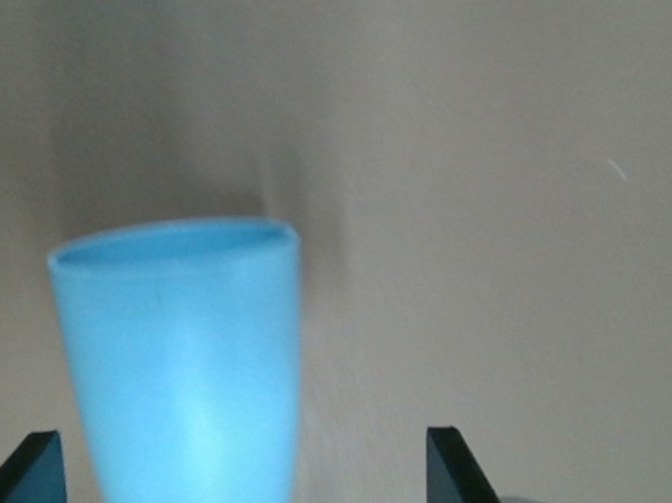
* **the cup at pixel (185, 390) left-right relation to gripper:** Left.
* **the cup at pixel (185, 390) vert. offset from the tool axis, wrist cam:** 1.2cm up.
